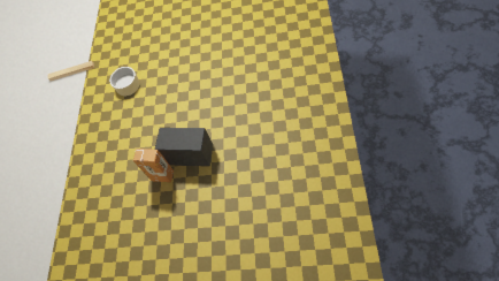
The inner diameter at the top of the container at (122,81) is 3.7 cm.
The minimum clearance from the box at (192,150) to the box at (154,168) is 0.7 cm.
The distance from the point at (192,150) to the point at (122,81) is 20.4 cm.
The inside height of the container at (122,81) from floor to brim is 1.7 cm.
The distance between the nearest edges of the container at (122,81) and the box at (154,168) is 13.6 cm.
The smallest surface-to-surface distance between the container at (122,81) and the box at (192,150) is 11.3 cm.
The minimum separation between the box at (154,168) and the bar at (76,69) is 22.4 cm.
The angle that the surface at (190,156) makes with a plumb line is 1°.
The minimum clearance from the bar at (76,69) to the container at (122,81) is 5.8 cm.
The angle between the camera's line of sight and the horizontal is 62°.
